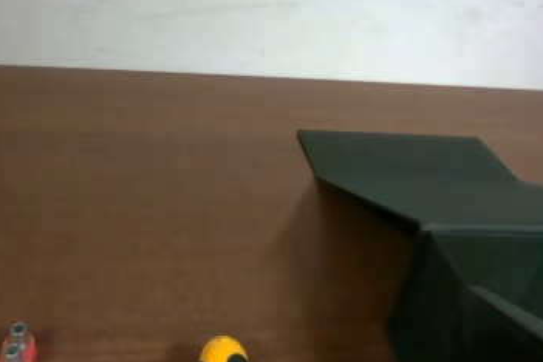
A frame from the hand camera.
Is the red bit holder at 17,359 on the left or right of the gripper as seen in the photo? Left, that's it.
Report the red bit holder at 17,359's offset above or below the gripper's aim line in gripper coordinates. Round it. It's 14 cm down in the gripper's frame.
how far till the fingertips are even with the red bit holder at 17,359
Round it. Around 11 cm forward.
